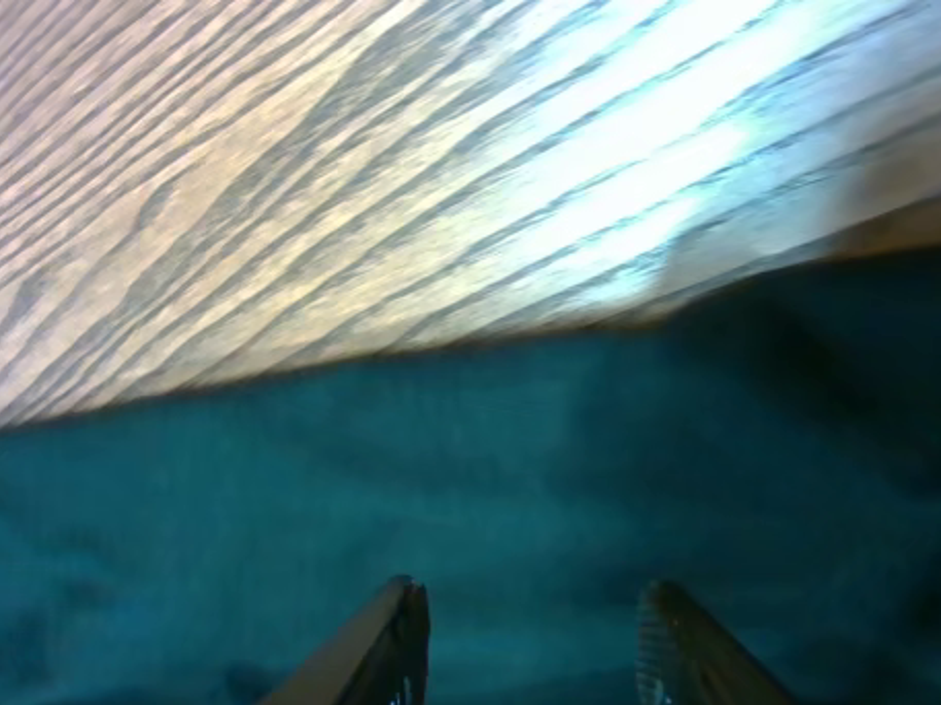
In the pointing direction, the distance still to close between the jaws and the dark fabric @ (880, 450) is 4 centimeters.
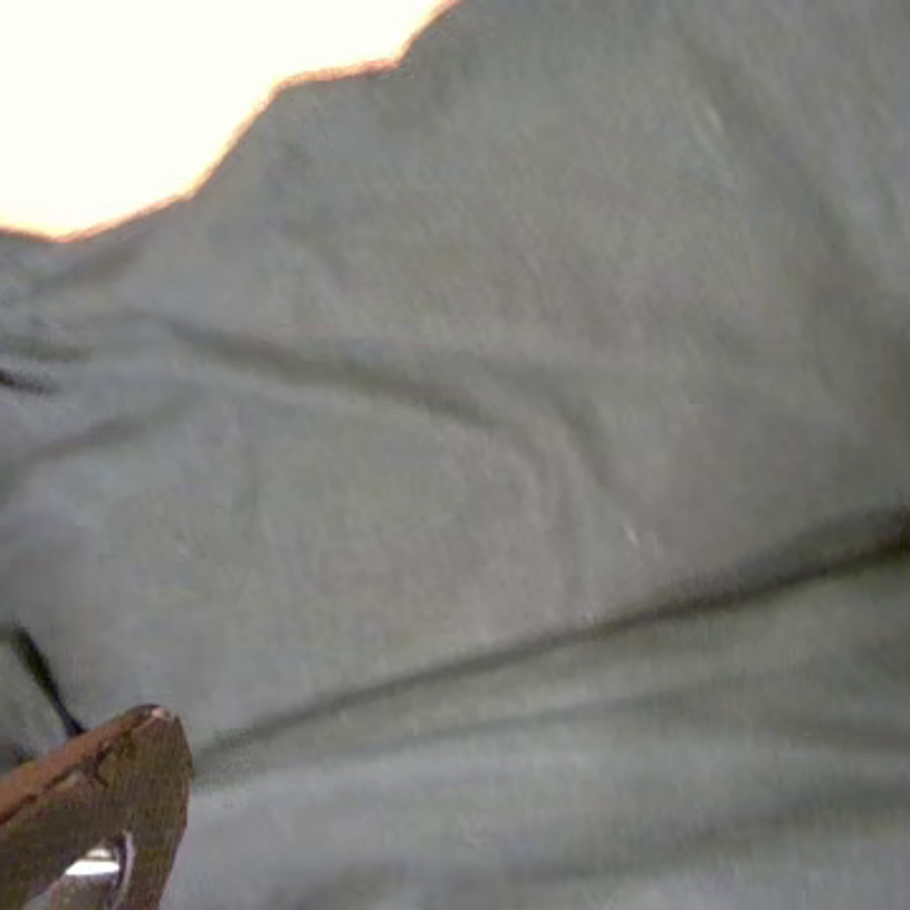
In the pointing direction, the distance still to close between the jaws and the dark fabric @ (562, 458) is 16 centimeters.
